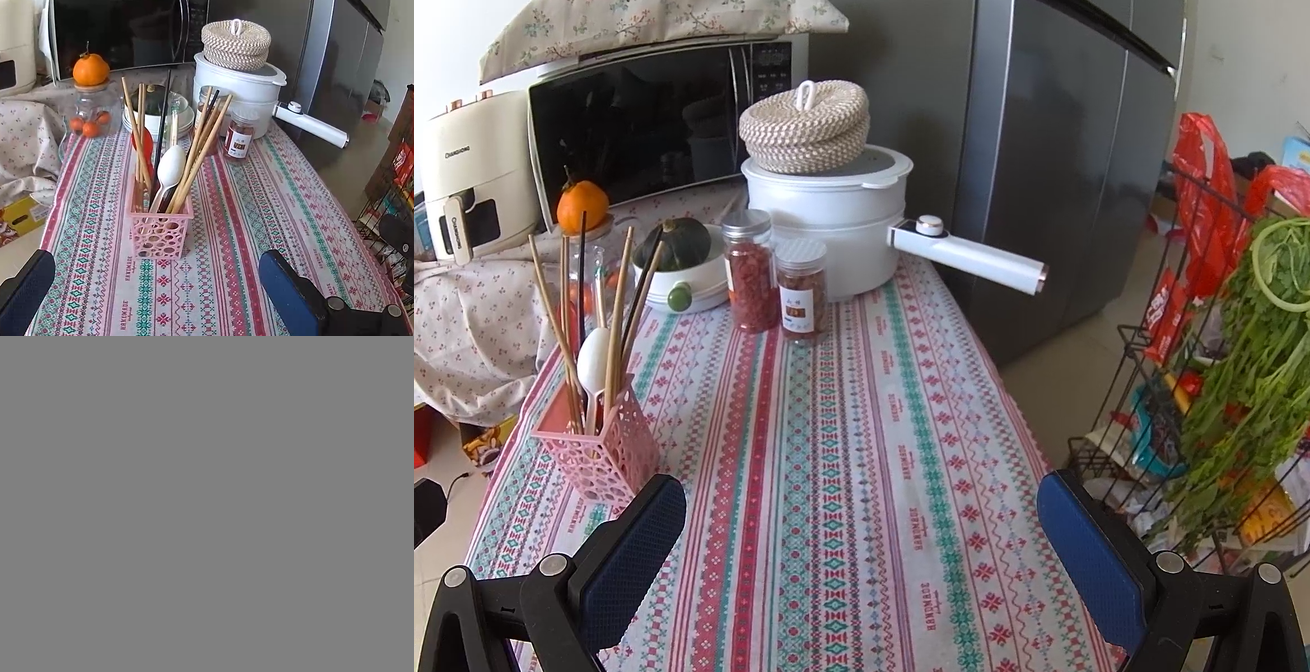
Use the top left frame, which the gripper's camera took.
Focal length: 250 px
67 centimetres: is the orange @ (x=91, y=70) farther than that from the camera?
no
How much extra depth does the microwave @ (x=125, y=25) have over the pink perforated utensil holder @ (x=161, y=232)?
It's 23.8 centimetres deeper.
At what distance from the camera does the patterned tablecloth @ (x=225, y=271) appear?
The depth is 33.0 centimetres.
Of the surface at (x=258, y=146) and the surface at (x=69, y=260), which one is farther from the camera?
The surface at (x=258, y=146) sits farther back.
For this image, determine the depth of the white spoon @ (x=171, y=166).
About 29.3 centimetres from the camera.
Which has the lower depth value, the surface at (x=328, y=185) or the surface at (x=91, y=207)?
Should be the surface at (x=91, y=207).
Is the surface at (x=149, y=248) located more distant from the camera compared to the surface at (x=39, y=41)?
no
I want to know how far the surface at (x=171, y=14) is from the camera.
Its depth is about 58.4 centimetres.
